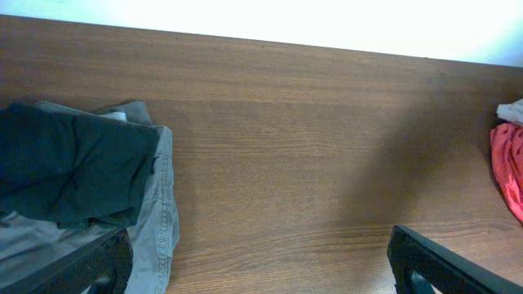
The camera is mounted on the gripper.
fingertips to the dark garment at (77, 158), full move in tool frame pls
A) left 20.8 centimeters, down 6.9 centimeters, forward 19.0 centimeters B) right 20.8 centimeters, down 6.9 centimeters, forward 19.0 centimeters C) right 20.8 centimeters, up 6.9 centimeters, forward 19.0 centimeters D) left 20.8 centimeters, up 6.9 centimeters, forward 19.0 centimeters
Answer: A
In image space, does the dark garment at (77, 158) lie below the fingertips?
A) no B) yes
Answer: A
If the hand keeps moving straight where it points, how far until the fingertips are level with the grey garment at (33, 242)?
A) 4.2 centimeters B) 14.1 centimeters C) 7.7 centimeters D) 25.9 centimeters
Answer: B
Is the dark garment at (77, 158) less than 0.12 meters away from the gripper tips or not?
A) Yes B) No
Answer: B
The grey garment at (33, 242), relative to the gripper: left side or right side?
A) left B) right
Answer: A
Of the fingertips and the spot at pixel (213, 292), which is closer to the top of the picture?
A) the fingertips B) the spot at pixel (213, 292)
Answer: A
